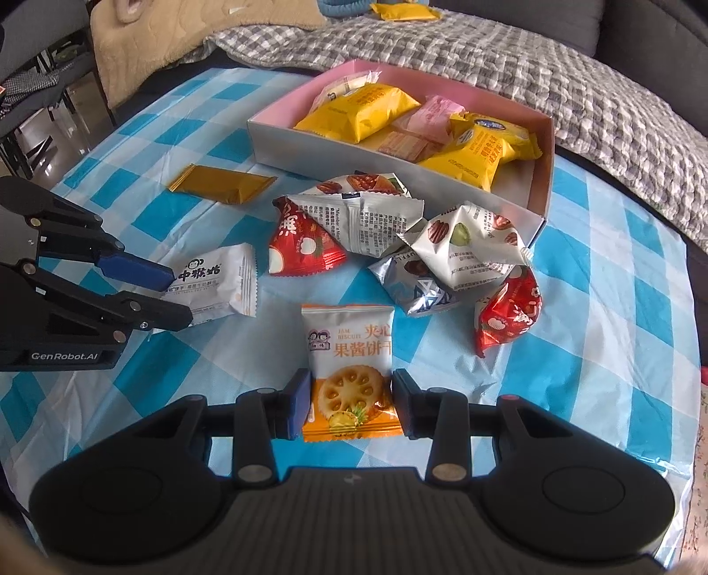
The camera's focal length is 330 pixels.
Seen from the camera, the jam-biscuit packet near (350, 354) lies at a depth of 148 mm.
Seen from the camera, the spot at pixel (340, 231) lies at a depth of 193 mm.
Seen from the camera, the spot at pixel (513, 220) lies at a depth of 198 mm.
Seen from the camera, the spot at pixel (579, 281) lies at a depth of 213 mm.
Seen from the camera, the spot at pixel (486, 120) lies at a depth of 284 mm.
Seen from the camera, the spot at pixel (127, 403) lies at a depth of 170 mm.
